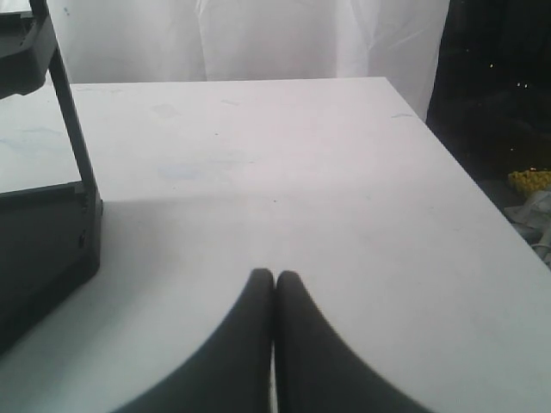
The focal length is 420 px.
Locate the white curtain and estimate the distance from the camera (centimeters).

(257, 39), 75.2 centimeters

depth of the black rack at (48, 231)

37.1 centimeters

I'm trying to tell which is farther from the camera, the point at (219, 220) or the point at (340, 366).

The point at (219, 220)

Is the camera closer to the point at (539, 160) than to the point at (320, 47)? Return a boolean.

False

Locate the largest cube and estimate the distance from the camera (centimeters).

Not in this picture

